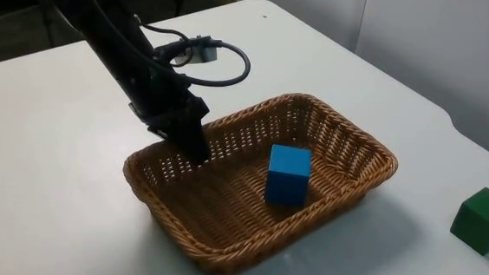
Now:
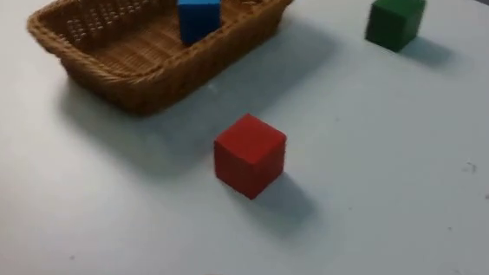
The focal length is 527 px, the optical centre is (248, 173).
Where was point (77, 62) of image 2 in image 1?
[164, 223]
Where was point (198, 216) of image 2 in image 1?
out of view
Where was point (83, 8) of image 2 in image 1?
[177, 153]
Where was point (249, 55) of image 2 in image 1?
[328, 226]
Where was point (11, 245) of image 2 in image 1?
out of view
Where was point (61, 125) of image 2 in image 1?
[133, 273]
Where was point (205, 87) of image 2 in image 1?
[279, 255]
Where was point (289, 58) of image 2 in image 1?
[368, 238]
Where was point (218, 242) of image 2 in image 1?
out of view
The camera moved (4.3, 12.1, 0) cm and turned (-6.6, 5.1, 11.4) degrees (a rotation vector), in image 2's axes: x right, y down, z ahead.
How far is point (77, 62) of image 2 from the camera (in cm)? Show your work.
Same point in image 1: (164, 223)
Lens distortion: small
Without the rotation = (164, 223) rotated by (6.6, -5.1, -11.4) degrees = (122, 183)
Shift in y = 183 - 62 = 121 px
Pixels from centre = 183 - 173 = 10 px
Depth = (focal length × move down - pixels from centre × move ahead) / shift = (527 × 12.1 - 10 × 0) / 121 = (6376.7 - 0) / 121 = 6376.7 / 121 = 52.7 cm
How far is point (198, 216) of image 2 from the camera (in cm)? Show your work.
Same point in image 1: out of view, so can't triangulate
Estimated depth ≈ 48.4 cm
